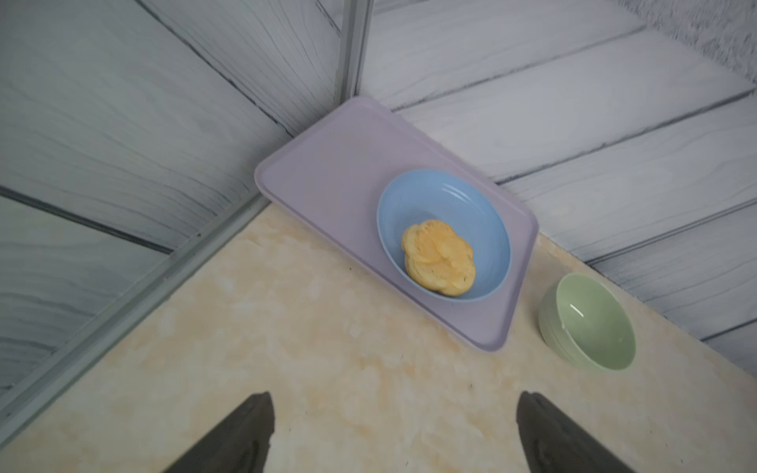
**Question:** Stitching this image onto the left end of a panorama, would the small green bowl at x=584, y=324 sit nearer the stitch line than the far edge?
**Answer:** Yes

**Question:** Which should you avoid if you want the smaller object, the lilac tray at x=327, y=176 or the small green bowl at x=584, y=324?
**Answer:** The lilac tray

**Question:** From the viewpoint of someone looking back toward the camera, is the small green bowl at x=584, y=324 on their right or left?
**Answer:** Left

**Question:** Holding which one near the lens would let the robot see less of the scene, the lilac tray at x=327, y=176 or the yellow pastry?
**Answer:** The lilac tray

